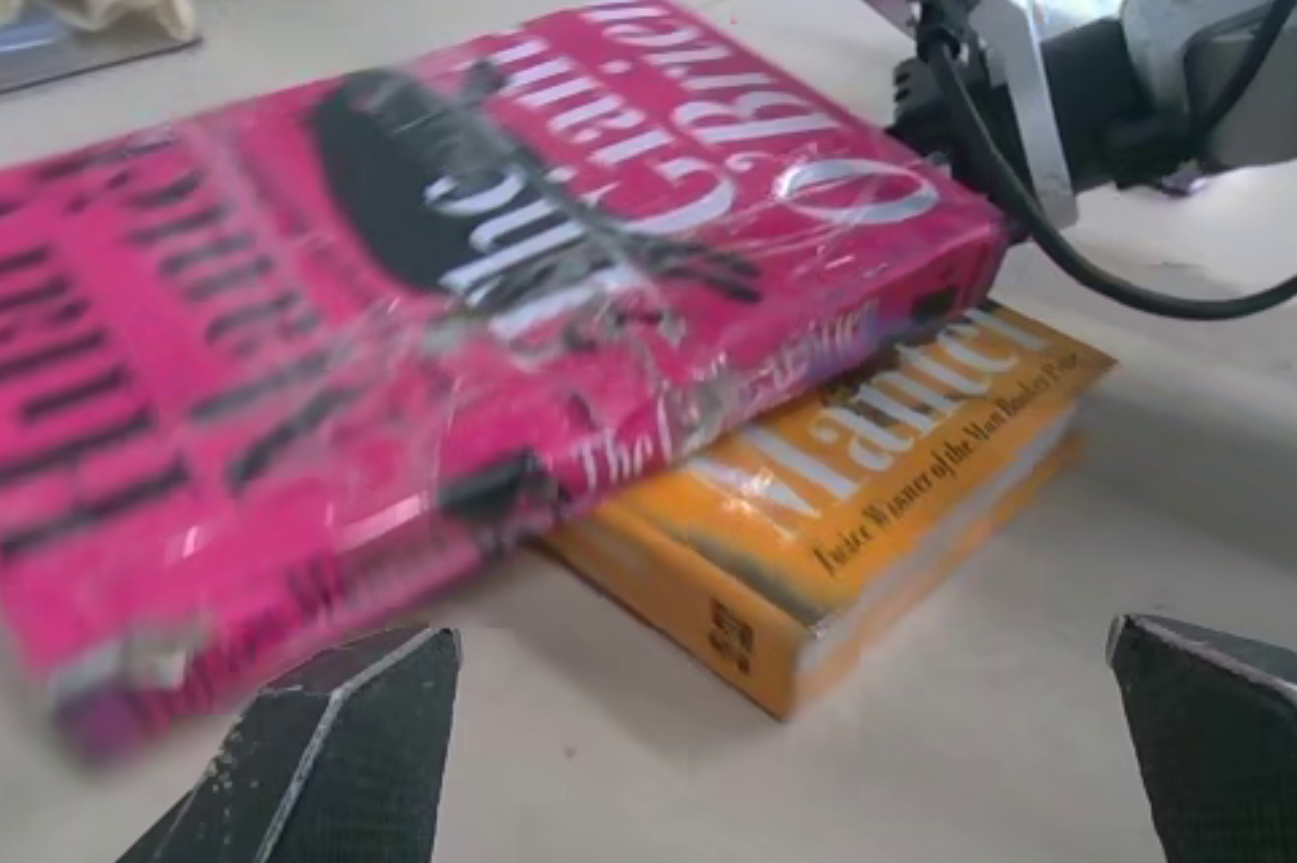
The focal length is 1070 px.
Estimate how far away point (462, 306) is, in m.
0.23
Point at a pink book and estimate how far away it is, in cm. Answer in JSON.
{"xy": [368, 343], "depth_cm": 21.7}
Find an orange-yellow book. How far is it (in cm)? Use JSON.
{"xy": [864, 492], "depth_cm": 23.5}
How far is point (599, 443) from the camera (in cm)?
20.5
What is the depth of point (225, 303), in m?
0.22
